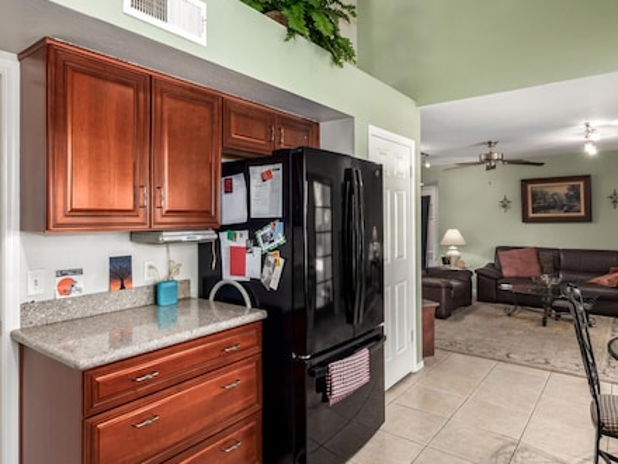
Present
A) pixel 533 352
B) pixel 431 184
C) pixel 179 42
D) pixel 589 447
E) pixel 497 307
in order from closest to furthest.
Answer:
pixel 179 42 → pixel 589 447 → pixel 533 352 → pixel 497 307 → pixel 431 184

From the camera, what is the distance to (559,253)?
7.22 m

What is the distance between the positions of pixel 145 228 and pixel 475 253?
7.36 metres

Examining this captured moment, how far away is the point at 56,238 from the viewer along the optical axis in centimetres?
197

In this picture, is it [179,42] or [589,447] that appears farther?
[589,447]

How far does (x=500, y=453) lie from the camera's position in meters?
2.66

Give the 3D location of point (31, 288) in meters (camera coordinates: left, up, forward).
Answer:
(1.30, -0.26, 1.87)

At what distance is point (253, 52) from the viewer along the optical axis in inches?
83.3

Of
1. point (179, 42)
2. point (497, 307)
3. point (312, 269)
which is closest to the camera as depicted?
point (179, 42)

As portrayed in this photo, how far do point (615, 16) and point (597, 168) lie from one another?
4.85 meters

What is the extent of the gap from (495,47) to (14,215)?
359 cm

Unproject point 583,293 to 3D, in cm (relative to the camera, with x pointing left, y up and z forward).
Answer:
(-387, -85, 616)

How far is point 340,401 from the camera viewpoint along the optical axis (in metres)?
2.43

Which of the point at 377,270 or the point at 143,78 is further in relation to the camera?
the point at 377,270

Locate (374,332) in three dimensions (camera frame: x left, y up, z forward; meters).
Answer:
(-0.42, -0.65, 2.78)

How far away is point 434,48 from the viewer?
12.1ft

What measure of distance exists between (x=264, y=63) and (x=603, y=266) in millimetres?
6858

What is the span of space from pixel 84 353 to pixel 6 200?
0.84 meters

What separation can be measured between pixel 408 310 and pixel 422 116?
75.7 inches

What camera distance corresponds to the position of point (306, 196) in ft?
7.14

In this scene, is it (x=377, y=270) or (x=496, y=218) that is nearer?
(x=377, y=270)

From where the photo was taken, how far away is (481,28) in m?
3.46

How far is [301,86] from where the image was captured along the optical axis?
7.96ft
